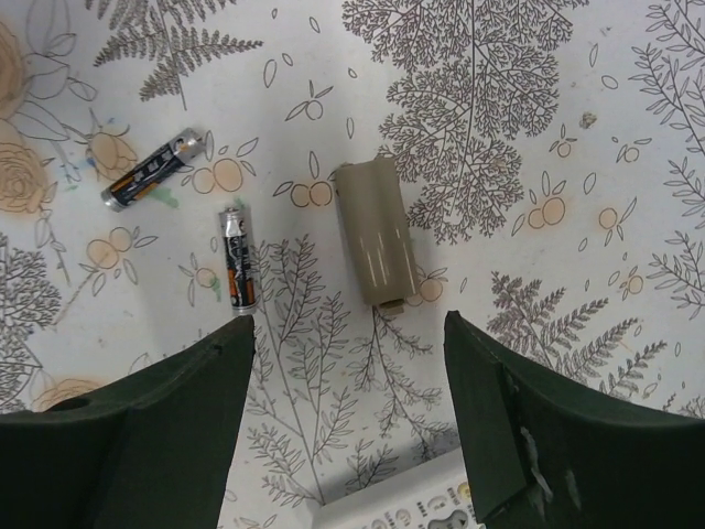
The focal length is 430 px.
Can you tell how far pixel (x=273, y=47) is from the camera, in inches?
6.2 inches
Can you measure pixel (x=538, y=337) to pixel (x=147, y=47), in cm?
19.5 centimeters
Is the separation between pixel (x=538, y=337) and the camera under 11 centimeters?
No
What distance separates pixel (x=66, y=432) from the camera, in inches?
2.1 inches
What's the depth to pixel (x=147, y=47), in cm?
15.5 centimeters
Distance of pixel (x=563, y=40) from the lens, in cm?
16.1 centimeters
